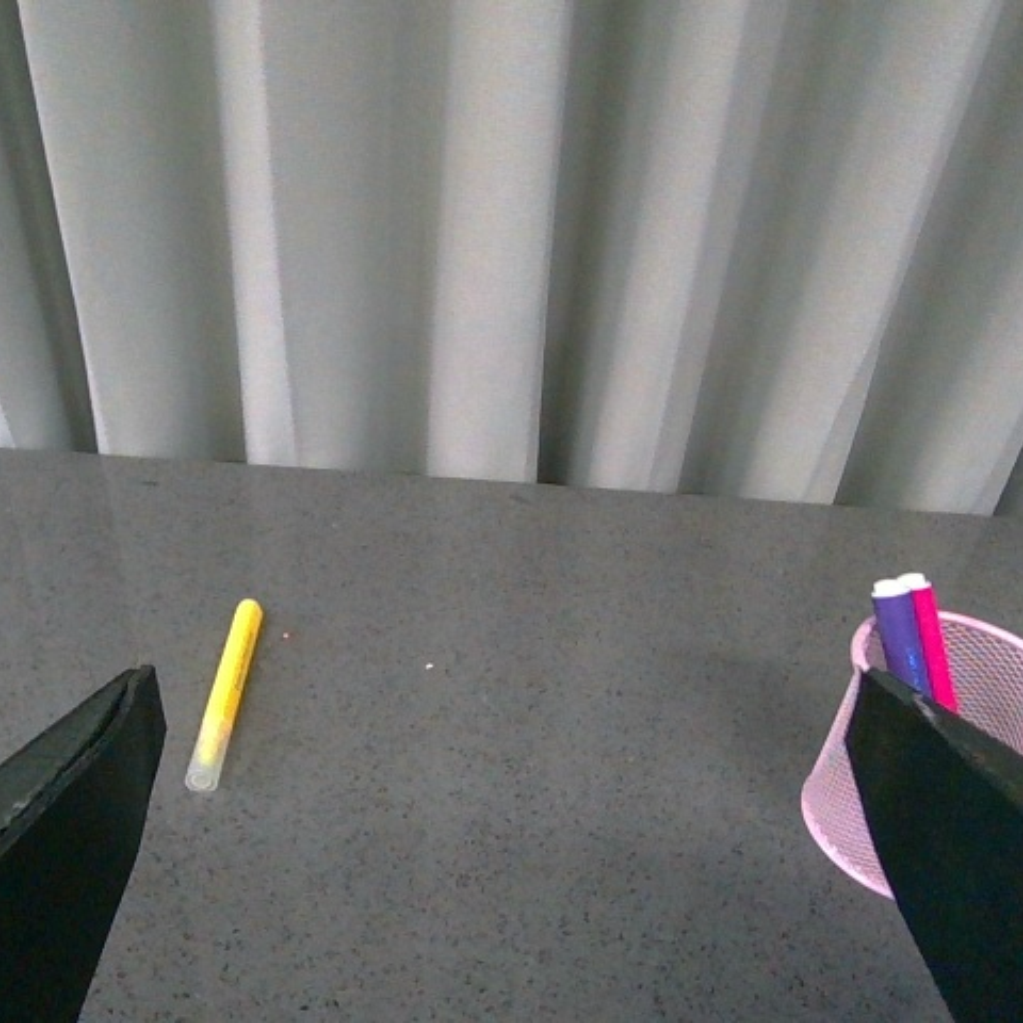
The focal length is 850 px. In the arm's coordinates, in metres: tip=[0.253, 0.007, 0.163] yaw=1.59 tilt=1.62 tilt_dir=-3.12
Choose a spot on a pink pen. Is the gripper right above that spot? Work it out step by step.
Pink pen: pixel (923, 597)
Spot straight below the gripper: below the picture
Gap right in the picture: about 0.193 m
Gap up in the picture: about 0.202 m
Picture right, in the arm's axes = (cos(yaw), sin(yaw)) = (cos(1.59), sin(1.59)) = (-0.019, 1.000)
Picture up, in the arm's axes = (-sin(yaw), cos(yaw)) = (-1.000, -0.019)
Move = gap right * picture right + gap up * picture up = 0.193 * (-0.019, 1.000) + 0.202 * (-1.000, -0.019) = (-0.206, 0.189) m
New position = tip + move = (0.253, 0.007) + (-0.206, 0.189) = (0.047, 0.196) m
Length of the move = sqrt((-0.206)^2 + 0.189^2) = 0.280 m
Lined up (within 0.02 m)? 0.280 >= 0.02, so no
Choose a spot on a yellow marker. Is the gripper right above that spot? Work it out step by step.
Yellow marker: pixel (209, 755)
Spot straight below the gripper: below the picture
Gap right in the picture: about -0.105 m
Gap up in the picture: about 0.233 m
Picture right, in the arm's axes = (cos(yaw), sin(yaw)) = (cos(1.59), sin(1.59)) = (-0.019, 1.000)
Picture up, in the arm's axes = (-sin(yaw), cos(yaw)) = (-1.000, -0.019)
Move = gap right * picture right + gap up * picture up = -0.105 * (-0.019, 1.000) + 0.233 * (-1.000, -0.019) = (-0.231, -0.109) m
New position = tip + move = (0.253, 0.007) + (-0.231, -0.109) = (0.022, -0.102) m
Length of the move = sqrt((-0.231)^2 + (-0.109)^2) = 0.255 m
Lined up (within 0.02 m)? 0.255 >= 0.02, so no
